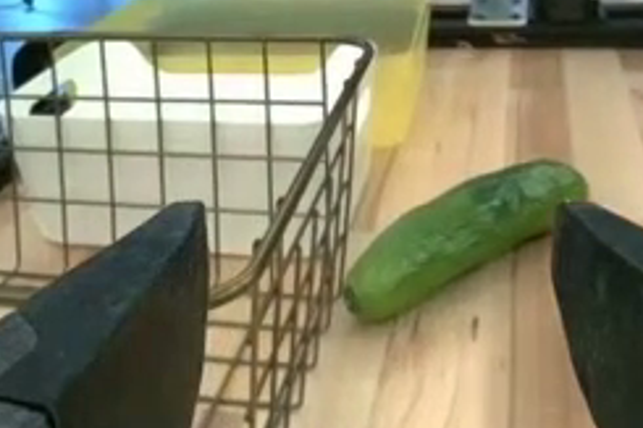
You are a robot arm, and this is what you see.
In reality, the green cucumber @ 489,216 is 3.8cm wide.
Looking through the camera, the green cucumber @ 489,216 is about 41.6cm away.
